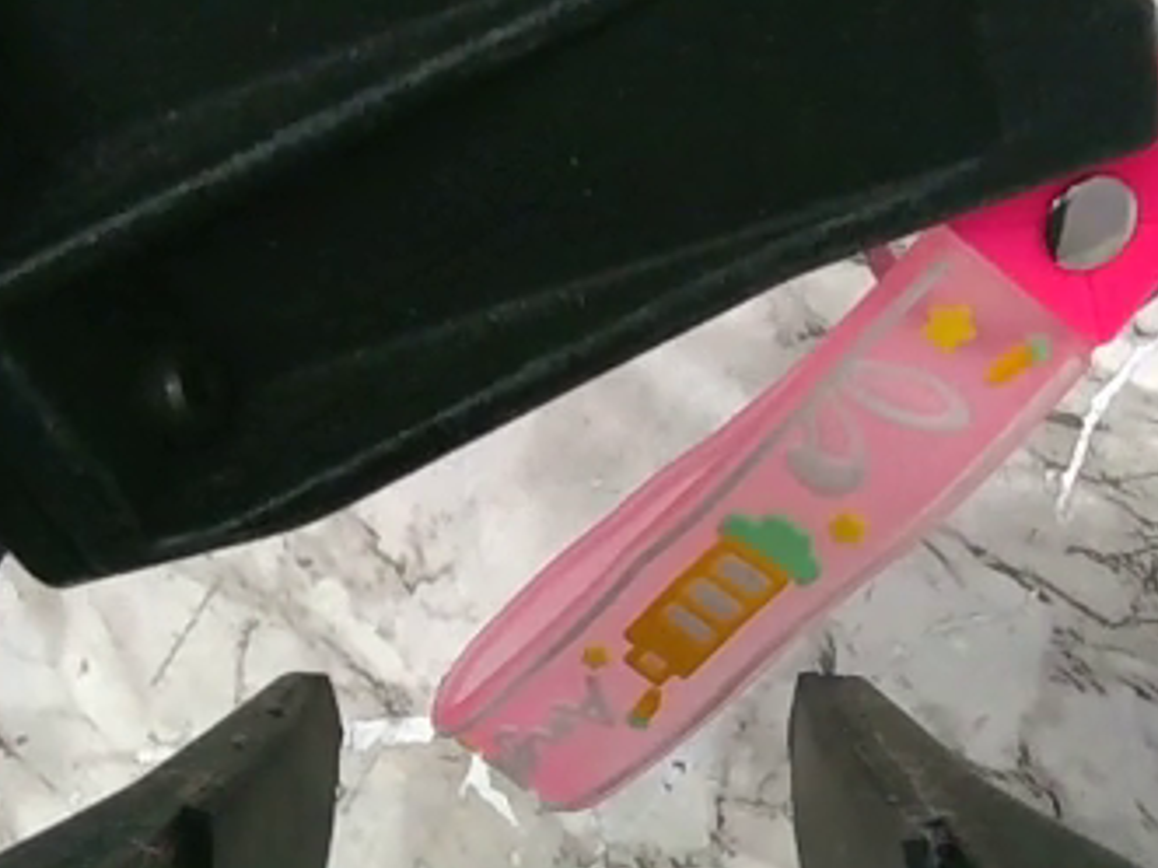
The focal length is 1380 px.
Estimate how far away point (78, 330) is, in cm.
9.2
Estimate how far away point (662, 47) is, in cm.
9.1
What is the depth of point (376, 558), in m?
0.307
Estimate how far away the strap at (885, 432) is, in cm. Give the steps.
True span ≈ 1.7 cm
Endpoints: (813, 355), (953, 506)
Apparent span = √((953 − 813)² + (506 − 355)²) = 206 px
Distance from the camera = focal length × true span ÷ apparent span = 1380 × 1.7 ÷ 206 = 11.4 cm
